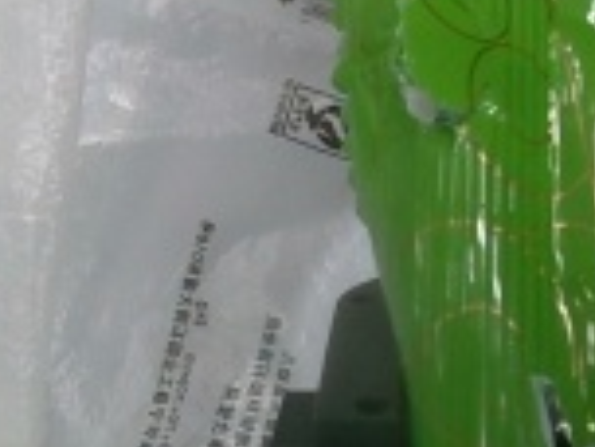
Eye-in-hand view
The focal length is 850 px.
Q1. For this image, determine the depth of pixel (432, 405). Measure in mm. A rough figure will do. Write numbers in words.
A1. seventy-four millimetres

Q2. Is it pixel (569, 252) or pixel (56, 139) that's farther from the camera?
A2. pixel (56, 139)

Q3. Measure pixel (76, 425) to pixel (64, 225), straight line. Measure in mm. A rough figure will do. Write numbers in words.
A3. forty-six millimetres

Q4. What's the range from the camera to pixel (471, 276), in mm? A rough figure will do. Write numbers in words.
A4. seventy-four millimetres

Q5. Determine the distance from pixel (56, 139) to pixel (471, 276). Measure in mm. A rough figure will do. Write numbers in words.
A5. one hundred fifty-eight millimetres

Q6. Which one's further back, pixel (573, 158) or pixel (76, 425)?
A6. pixel (76, 425)

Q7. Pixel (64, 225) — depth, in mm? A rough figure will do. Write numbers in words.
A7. two hundred five millimetres

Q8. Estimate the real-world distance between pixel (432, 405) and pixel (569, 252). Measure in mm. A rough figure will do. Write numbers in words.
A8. eighteen millimetres

